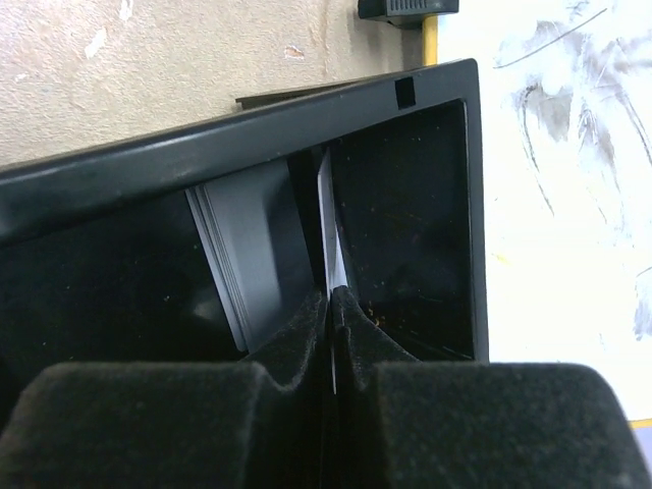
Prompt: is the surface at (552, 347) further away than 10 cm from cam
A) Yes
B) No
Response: A

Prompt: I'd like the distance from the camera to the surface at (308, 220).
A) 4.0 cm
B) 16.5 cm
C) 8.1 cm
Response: B

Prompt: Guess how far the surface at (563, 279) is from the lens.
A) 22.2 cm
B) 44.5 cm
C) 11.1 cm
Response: A

